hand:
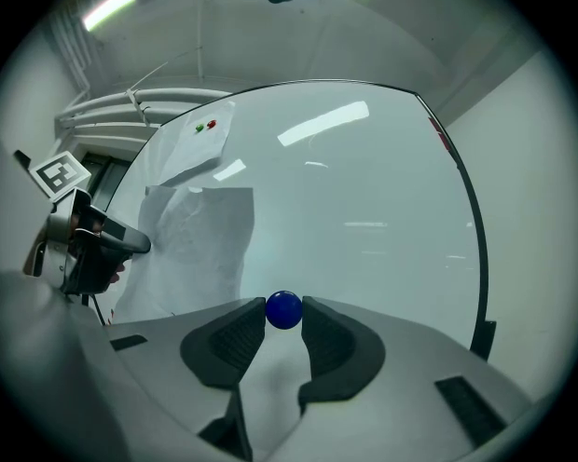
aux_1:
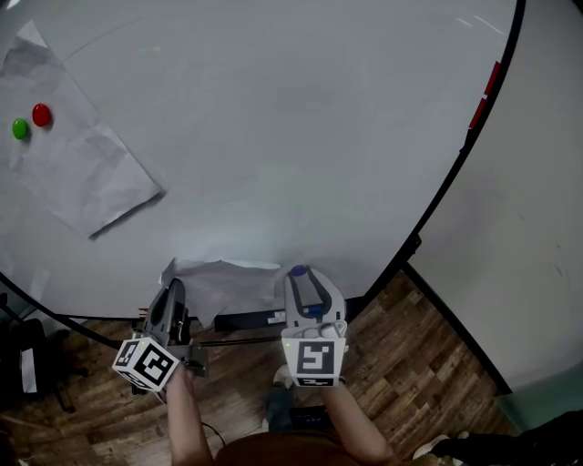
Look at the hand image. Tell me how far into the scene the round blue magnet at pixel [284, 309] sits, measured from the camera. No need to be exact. 10 centimeters or so.
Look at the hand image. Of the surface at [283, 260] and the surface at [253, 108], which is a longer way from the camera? I think the surface at [253, 108].
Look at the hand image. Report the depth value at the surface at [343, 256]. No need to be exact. The surface at [343, 256] sits about 14 centimeters away.
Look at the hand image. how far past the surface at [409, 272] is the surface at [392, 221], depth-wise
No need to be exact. 2 centimeters, approximately.
